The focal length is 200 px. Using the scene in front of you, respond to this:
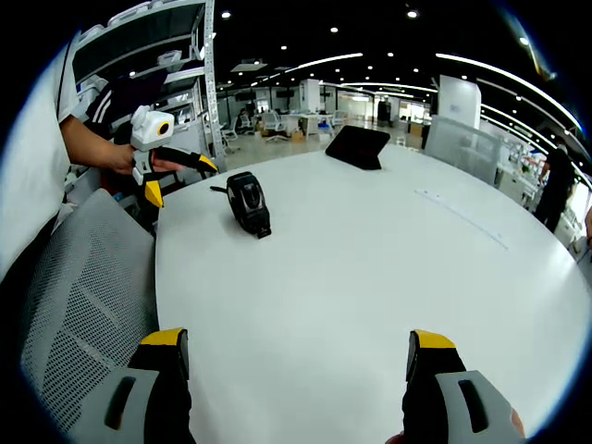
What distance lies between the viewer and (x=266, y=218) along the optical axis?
30.5 centimetres

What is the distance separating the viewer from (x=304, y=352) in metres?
0.156

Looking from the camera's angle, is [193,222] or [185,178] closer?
[193,222]

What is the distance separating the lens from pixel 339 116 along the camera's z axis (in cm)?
453.0

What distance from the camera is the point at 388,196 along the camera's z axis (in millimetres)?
390

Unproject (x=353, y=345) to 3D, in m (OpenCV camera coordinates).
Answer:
(0.051, 0.104, 0.158)

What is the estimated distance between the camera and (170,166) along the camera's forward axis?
0.313 metres

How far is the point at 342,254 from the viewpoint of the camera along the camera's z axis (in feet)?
0.859

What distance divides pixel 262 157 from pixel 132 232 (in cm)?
296.9

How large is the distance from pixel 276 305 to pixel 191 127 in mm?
1292

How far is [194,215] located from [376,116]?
6.314 meters

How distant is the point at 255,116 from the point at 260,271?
5603 millimetres

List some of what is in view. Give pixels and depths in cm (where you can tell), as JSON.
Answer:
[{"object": "mesh chair", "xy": [84, 278]}, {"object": "tape measure", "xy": [248, 203], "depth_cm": 28.6}]

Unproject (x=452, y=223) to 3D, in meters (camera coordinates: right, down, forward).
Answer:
(0.308, -0.022, 0.304)

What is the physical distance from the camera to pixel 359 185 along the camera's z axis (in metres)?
0.438

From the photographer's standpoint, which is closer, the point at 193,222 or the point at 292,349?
the point at 292,349

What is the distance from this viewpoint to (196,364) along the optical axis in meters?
0.138

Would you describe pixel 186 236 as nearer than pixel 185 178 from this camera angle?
Yes
